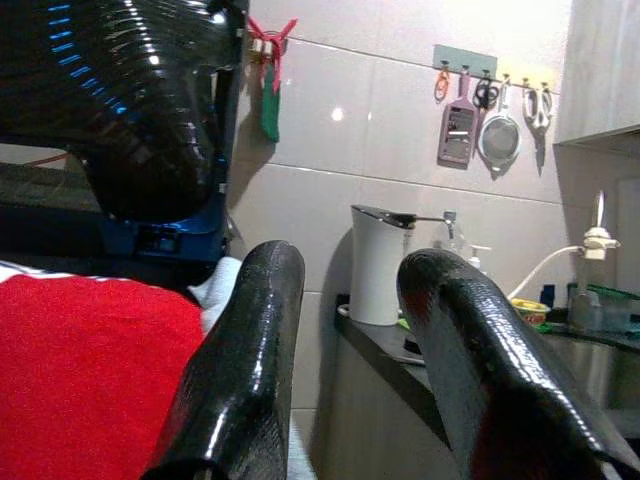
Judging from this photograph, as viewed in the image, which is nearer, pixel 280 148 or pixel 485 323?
pixel 485 323

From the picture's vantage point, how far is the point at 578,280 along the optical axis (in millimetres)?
1054

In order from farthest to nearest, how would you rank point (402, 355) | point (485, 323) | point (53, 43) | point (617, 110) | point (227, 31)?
point (617, 110), point (402, 355), point (227, 31), point (53, 43), point (485, 323)

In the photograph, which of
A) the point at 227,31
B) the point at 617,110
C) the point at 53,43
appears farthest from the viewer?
the point at 617,110

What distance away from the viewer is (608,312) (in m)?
0.996

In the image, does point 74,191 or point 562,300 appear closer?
point 74,191

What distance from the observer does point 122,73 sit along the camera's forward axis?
437 mm

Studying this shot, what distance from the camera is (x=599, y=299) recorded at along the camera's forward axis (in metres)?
0.993

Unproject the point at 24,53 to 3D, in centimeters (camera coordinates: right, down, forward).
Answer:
(-30.2, -18.9, 41.5)

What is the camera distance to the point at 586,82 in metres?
0.989

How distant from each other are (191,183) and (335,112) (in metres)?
0.533

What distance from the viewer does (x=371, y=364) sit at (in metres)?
0.725

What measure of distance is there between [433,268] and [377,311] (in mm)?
773

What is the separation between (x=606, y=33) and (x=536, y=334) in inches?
47.77

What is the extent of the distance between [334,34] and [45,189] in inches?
26.99

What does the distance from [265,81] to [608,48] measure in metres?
0.812

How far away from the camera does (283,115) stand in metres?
0.903

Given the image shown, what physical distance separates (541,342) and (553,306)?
1.178m

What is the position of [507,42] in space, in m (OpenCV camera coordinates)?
(0.483, -0.494, 1.016)

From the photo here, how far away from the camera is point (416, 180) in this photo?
98.4 centimetres

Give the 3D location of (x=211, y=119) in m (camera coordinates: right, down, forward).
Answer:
(-0.129, -0.143, 0.489)

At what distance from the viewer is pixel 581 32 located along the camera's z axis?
3.354 ft
